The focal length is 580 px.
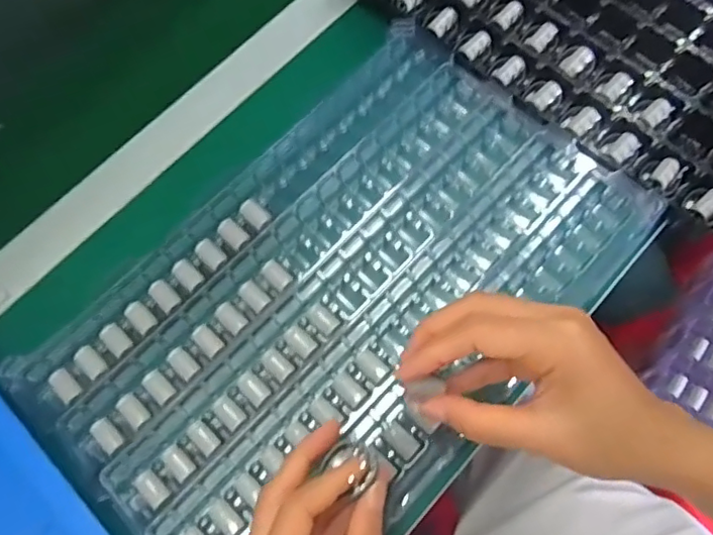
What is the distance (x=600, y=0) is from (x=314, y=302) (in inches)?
12.29

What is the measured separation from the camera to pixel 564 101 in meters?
0.409

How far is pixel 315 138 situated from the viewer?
41.9cm

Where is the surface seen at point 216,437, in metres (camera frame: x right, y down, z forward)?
(-0.082, 0.101, 0.346)

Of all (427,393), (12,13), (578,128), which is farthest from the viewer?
(12,13)

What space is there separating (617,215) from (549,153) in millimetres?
62

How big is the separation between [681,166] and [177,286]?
1.123ft

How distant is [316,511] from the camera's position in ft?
0.875

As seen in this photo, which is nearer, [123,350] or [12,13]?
[123,350]

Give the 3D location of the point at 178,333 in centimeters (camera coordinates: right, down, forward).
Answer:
(-11.4, 4.3, 37.6)

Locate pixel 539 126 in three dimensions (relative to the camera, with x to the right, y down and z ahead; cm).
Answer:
(12.8, -9.8, 40.0)

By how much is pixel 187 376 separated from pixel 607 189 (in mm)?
298

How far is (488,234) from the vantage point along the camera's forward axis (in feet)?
1.256

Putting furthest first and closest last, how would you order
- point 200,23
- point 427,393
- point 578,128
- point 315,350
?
point 200,23 > point 578,128 > point 315,350 > point 427,393

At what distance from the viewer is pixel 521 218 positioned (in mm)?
381

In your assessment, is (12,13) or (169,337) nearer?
(169,337)

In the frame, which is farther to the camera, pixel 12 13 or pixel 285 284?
pixel 12 13

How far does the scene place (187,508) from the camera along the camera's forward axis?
0.333 m

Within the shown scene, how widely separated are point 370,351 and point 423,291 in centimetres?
5.3

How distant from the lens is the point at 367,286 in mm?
379

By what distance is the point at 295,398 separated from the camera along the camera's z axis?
1.159 feet

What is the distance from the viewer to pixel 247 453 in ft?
1.129

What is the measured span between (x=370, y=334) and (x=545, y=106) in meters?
0.203
